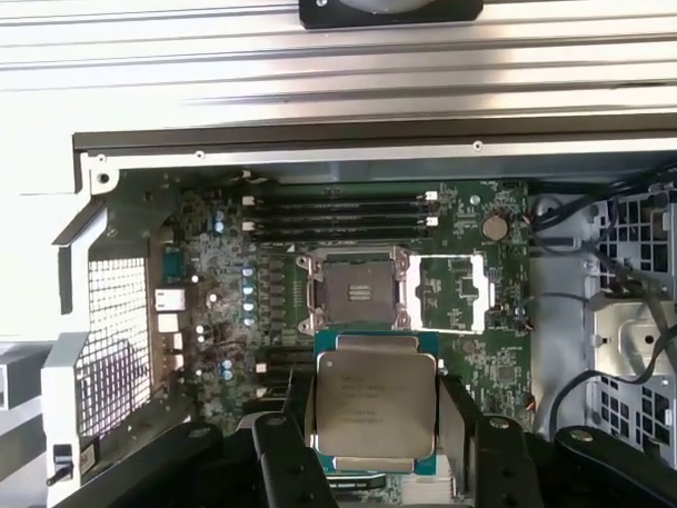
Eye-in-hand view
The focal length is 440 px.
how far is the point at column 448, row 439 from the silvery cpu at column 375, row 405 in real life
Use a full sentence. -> As the crow flies, the silvery cpu at column 375, row 405 to the point at column 448, row 439 is 3.1 centimeters.
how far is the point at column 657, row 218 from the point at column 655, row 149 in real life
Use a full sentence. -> As the crow flies, the point at column 655, row 149 to the point at column 657, row 218 is 10.7 centimeters.
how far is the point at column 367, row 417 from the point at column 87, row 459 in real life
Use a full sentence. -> As the crow flies, the point at column 87, row 459 to the point at column 367, row 417 is 17.5 centimeters.
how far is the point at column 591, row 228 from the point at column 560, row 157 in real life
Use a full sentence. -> As the crow flies, the point at column 560, row 157 to the point at column 591, row 228 is 18.8 centimeters.
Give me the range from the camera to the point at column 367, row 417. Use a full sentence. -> From where the picture was taken, the point at column 367, row 417 is about 15.8 centimeters away.
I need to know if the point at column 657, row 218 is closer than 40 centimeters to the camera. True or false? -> true
